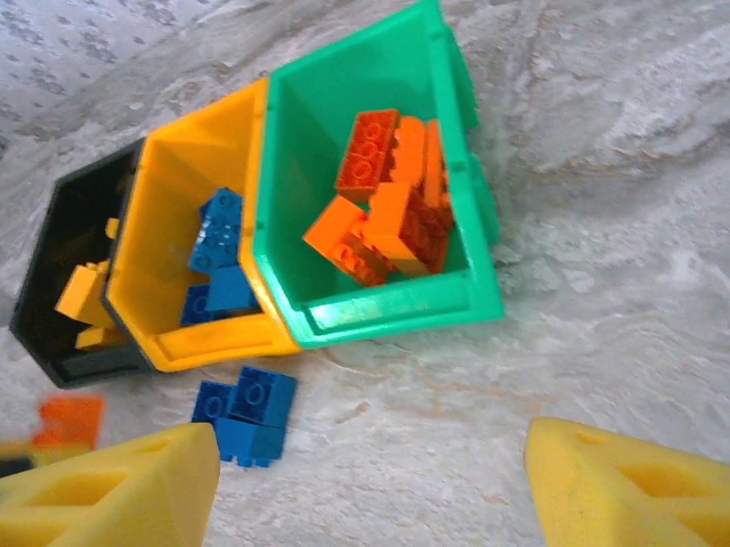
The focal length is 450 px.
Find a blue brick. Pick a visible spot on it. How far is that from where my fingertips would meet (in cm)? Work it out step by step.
Where the fingertips would meet: pixel (371, 442), depth ≈ 9.3 cm
Blue brick: pixel (265, 393), depth ≈ 27.8 cm
Ahead = object depth - fingertip depth = 27.8 - 9.3 = 18.5 cm
Right of the fingertips ≈ -6.4 cm
Down from the fingertips ≈ 3.9 cm
Distance = sqrt(ahead^2 + right^2 + down^2) = sqrt(18.5^2 + (-6.4)^2 + 3.9^2) = 20.0 cm
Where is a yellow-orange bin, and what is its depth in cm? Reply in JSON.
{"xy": [207, 150], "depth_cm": 35.4}
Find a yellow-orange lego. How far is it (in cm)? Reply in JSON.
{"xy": [335, 233], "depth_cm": 23.7}
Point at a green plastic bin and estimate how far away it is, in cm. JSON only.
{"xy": [404, 63], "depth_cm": 28.4}
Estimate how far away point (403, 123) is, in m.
0.288
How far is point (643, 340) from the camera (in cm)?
21.1
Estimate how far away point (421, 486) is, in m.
0.235
